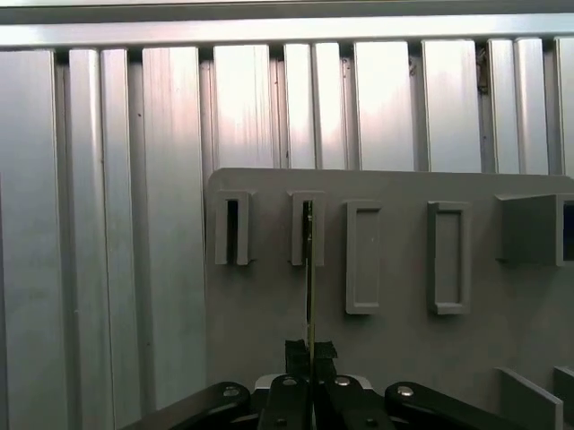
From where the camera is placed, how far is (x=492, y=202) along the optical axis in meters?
0.194

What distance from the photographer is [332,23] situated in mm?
201

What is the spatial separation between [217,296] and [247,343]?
3.0 centimetres

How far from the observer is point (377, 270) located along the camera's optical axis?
184 millimetres

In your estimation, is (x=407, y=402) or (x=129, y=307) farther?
(x=129, y=307)

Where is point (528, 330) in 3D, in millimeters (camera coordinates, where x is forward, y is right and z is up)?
(195, 135, -61)

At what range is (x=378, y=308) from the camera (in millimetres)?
181

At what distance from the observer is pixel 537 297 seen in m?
0.195

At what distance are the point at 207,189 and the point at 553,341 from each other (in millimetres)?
208

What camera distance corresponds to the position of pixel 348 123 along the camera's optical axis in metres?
0.202

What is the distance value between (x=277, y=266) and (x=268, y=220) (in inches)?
0.97

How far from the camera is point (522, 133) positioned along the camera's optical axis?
204mm

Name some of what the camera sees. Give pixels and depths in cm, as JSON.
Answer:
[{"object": "ribbed aluminium table", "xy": [135, 179], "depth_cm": 19.8}]

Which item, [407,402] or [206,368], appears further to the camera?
[206,368]

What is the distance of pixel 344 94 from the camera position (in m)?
0.203

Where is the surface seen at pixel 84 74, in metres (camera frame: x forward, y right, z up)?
(0.196, -0.112, 0.081)

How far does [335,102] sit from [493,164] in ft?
0.322
